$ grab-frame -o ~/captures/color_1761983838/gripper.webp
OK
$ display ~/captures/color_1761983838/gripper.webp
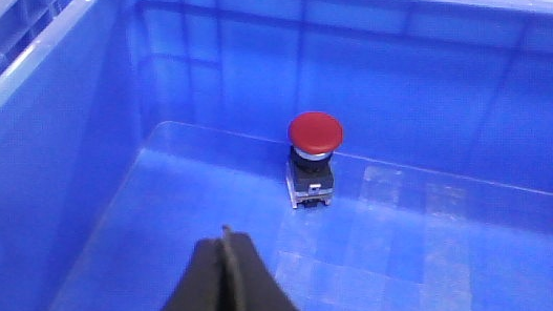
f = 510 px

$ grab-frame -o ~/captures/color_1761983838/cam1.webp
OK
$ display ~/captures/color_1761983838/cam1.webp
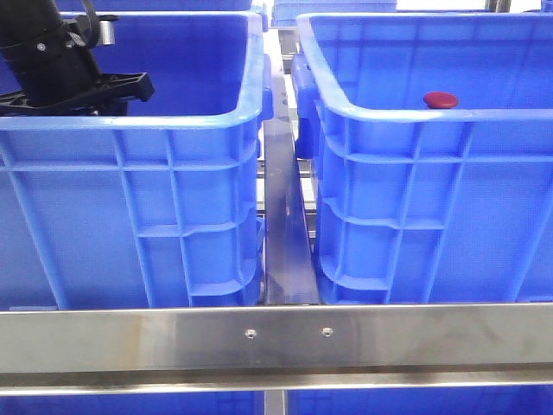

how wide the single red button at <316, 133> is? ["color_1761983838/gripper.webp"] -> 3.7 cm.
